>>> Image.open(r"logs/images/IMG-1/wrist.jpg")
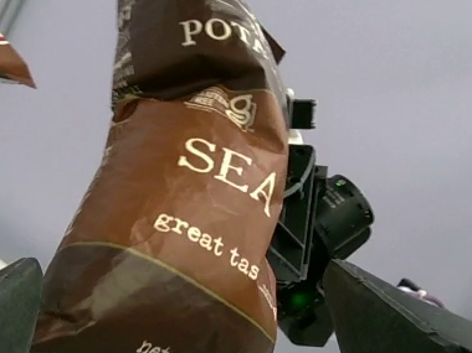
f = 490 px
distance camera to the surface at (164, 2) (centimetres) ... 24.0
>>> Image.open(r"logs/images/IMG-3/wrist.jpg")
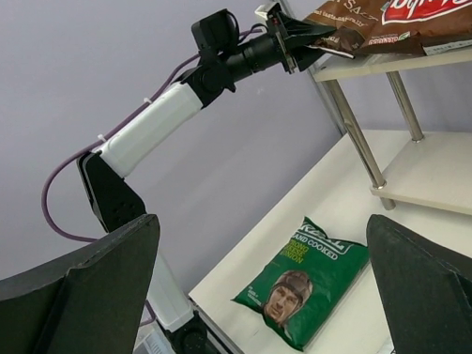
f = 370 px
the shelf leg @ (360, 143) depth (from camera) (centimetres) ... 70.6
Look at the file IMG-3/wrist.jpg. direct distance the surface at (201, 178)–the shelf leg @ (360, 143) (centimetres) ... 44.3
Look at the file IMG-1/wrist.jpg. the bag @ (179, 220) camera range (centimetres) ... 17.3
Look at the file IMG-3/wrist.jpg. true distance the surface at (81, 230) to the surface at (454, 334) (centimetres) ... 89.1
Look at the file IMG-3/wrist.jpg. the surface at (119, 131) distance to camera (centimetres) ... 57.1
